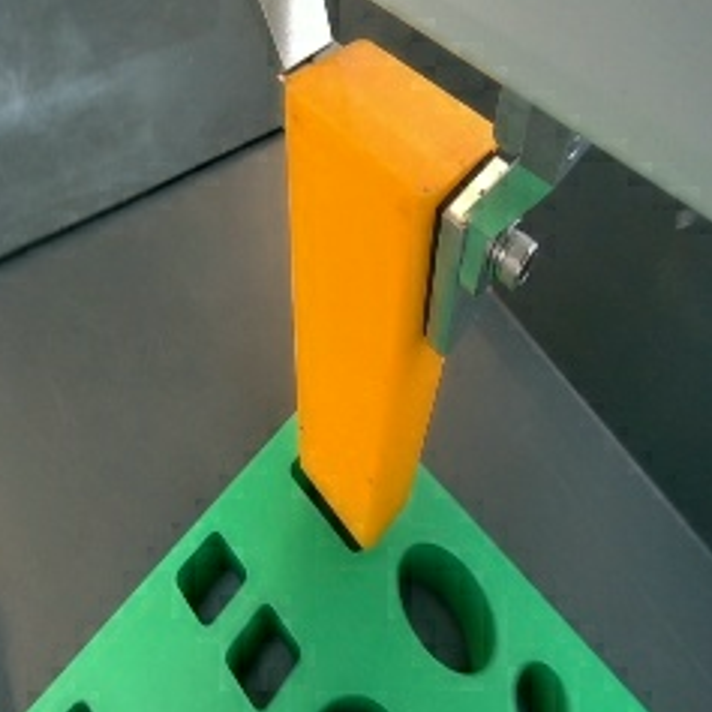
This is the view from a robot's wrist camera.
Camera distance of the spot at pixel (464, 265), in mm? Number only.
113
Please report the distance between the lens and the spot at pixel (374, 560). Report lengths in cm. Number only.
24.2
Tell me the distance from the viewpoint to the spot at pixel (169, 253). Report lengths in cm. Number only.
38.9
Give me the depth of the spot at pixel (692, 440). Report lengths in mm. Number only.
302
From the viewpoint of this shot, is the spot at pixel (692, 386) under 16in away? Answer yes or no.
yes
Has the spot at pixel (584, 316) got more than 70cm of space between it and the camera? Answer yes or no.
no
